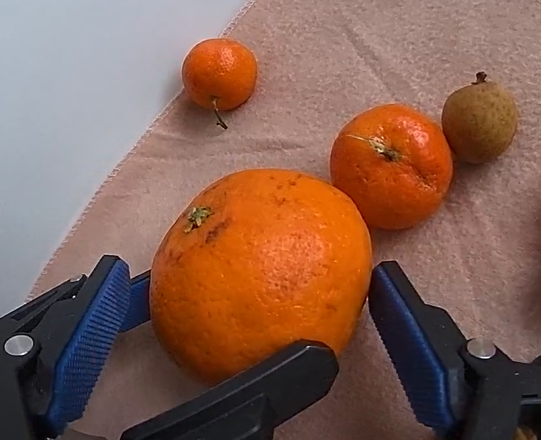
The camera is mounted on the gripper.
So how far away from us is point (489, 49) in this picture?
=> The depth is 0.138 m.
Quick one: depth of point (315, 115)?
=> About 0.174 m.
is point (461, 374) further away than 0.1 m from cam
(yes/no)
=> No
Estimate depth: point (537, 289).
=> It's 0.107 m away.
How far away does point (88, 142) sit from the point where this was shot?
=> Estimated at 0.197 m.
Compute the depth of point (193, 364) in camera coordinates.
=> It's about 0.106 m away.
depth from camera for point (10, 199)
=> Its depth is about 0.182 m.
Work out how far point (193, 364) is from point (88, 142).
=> Approximately 0.142 m.
